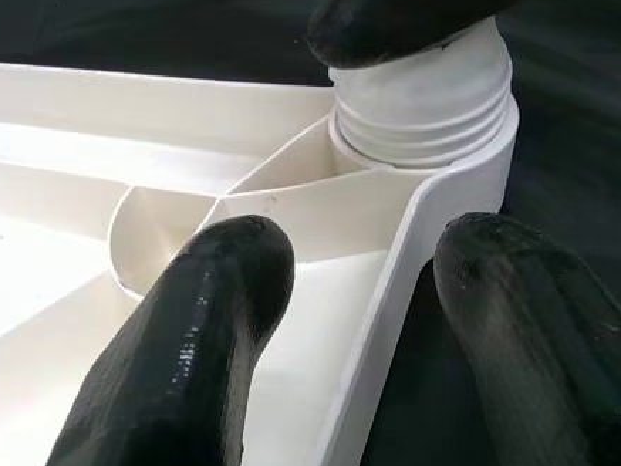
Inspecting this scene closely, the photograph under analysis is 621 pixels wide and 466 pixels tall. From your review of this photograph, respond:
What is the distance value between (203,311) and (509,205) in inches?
6.16

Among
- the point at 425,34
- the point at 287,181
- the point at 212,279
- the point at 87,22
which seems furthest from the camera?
the point at 87,22

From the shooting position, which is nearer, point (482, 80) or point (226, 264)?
point (226, 264)

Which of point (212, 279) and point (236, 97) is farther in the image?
point (236, 97)

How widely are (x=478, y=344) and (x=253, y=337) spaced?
31mm

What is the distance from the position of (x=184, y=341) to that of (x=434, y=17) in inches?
3.34

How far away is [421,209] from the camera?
0.480ft

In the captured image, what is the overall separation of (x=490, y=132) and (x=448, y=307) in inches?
2.78

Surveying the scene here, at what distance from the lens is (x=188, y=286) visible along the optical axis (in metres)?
0.072

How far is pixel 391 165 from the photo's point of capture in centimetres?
15.7

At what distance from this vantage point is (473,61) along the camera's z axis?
0.135 metres

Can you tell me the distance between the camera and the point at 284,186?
0.181 m

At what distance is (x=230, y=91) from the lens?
0.203 meters

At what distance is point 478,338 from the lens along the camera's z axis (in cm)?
8.2

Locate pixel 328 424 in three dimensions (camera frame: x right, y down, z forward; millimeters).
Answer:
(3, 36, 113)

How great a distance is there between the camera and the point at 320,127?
0.179 metres

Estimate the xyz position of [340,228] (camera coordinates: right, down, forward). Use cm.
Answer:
(0.8, -0.2, 16.8)

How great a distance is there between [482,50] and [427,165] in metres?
0.032

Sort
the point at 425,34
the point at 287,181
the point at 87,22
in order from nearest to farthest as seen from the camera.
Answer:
the point at 425,34
the point at 287,181
the point at 87,22

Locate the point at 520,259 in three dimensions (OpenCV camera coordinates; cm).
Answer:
(2.7, 0.3, 7.6)

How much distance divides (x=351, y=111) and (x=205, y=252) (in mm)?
88

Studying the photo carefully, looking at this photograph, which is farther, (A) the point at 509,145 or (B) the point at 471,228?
(A) the point at 509,145

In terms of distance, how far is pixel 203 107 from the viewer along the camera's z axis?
21.1cm
